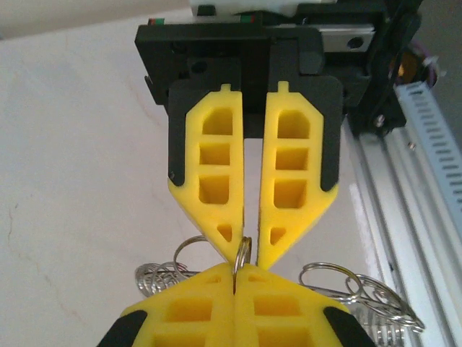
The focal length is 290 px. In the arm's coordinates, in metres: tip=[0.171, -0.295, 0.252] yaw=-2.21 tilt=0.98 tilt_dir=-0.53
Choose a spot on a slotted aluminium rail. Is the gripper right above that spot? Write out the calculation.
Slotted aluminium rail: pixel (426, 144)
Spot straight below the gripper: (273, 317)
Error right in the image ≈ 0.208 m
Error up in the image ≈ 0.192 m
Image right, in the arm's axes = (cos(yaw), sin(yaw)) = (cos(-2.21), sin(-2.21)) = (-0.597, -0.803)
Image up, in the arm's axes = (-sin(yaw), cos(yaw)) = (0.803, -0.597)
Move = error right · image right + error up · image up = 0.208 · (-0.597, -0.803) + 0.192 · (0.803, -0.597) = (0.030, -0.282) m
Target = tip + move = (0.171, -0.295) + (0.030, -0.282) = (0.201, -0.577) m
Distance to move = √(0.030² + (-0.282)²) = 0.284 m
Lined up (within 0.02 m)? 0.284 ≥ 0.02, so no
